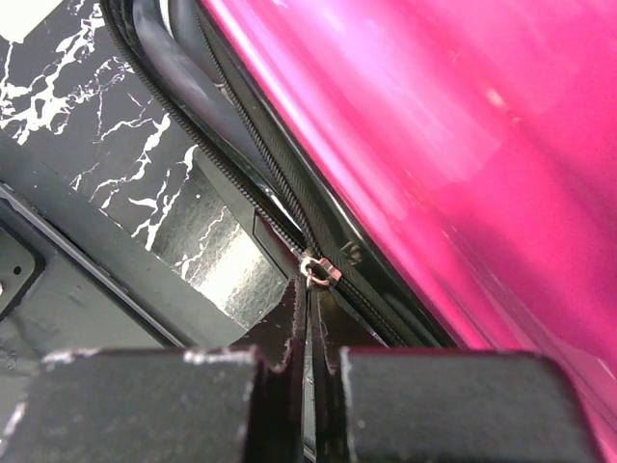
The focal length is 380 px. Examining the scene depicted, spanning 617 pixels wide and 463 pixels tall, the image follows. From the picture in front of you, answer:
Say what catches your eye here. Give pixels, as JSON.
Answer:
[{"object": "pink shell", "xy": [463, 116]}]

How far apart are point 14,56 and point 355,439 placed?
0.399 meters

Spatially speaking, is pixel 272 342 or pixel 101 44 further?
pixel 101 44

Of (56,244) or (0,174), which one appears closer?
(56,244)

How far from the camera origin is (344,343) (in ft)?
0.272

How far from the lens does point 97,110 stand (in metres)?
0.288

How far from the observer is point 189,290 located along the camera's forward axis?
0.892ft

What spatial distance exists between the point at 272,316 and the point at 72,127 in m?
0.276

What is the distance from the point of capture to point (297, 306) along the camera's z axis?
0.356 ft

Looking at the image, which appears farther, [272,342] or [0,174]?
[0,174]

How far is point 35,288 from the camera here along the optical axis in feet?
0.893

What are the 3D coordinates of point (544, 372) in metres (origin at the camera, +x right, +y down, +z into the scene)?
(0.020, 0.012, 0.033)

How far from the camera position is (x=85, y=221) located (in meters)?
0.293

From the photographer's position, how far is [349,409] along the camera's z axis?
0.104 ft

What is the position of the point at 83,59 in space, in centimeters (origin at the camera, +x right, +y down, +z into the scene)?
(-18.1, -13.9, 29.5)

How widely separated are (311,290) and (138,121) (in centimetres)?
23.0

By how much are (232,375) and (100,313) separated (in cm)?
27.6

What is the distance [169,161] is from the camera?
0.905ft
